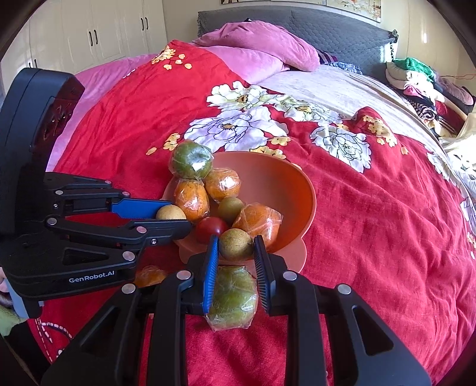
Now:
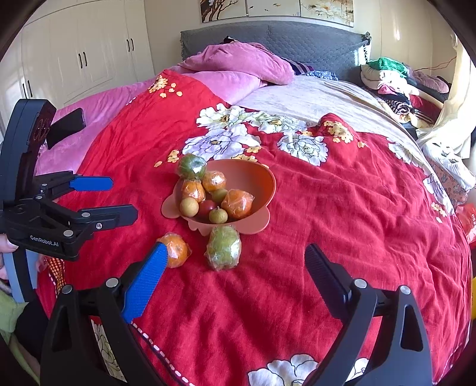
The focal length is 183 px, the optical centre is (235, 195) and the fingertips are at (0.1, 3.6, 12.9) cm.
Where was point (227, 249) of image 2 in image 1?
[236, 311]
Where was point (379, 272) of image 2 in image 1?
[420, 331]
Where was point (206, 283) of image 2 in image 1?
[201, 346]
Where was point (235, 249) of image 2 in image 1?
[248, 309]
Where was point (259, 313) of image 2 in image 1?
out of view
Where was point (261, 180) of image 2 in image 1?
[293, 190]
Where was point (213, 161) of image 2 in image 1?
[224, 153]
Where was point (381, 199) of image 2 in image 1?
[431, 229]
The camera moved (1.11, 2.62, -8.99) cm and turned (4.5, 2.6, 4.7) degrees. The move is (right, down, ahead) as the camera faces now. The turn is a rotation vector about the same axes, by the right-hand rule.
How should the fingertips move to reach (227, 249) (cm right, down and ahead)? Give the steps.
Same point in image 1: (236, 311)
Lens distortion: too large to triangulate
Depth ≈ 18.5 cm
Right of the camera ≈ -0.9 cm
Down from the camera ≈ 5.7 cm
From the fingertips = (right, down, depth) - fingertips = (-0.9, 5.7, 18.5) - (0.1, 3.6, 12.9) = (-1.0, 2.1, 5.6) cm
If I closed now, would that point be between the fingertips? no
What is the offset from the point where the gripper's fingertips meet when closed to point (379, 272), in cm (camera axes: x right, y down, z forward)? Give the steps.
Same point in image 1: (420, 331)
Lens distortion: too large to triangulate
Depth ≈ 14.5 cm
Right of the camera ≈ 16.3 cm
Down from the camera ≈ 8.7 cm
From the fingertips = (right, down, depth) - fingertips = (16.3, 8.7, 14.5) - (0.1, 3.6, 12.9) = (16.2, 5.1, 1.6) cm
If I closed now, would that point be between the fingertips? no
